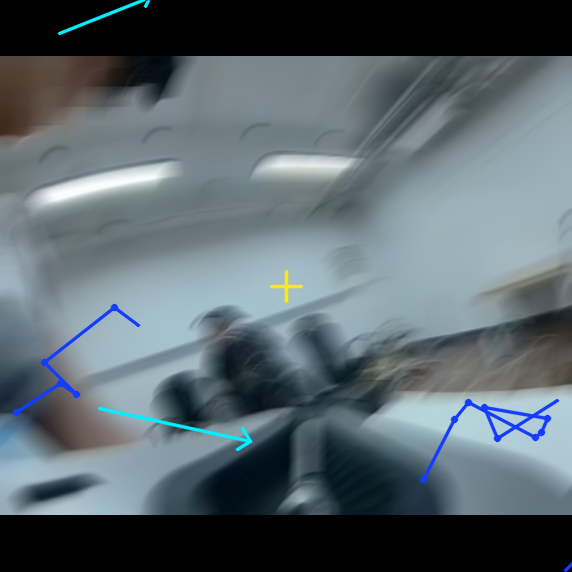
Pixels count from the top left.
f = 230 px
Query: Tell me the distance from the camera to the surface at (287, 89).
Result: 2.13 m.
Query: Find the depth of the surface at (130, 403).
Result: 2.46 m.
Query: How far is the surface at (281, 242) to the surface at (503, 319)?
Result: 3.53 m.
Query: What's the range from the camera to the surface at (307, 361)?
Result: 3.44 m.
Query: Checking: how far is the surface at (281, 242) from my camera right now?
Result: 3.82 m.
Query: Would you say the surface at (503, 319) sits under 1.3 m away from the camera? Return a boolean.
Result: False
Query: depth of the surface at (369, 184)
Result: 4.04 m.
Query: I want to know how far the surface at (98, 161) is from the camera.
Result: 1.92 m.
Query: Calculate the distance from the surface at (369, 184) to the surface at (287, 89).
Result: 2.46 m.
